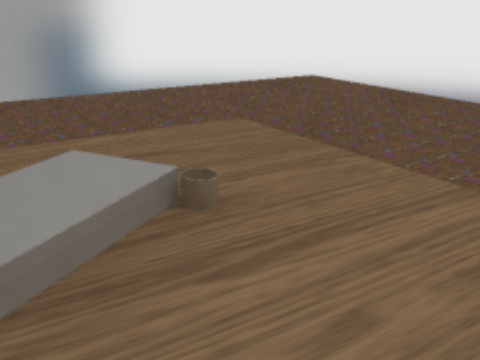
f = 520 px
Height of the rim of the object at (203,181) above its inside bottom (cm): 2.6cm
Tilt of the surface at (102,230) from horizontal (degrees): 90 deg
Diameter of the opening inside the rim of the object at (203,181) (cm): 3.3cm
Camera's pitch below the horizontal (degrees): 19 deg
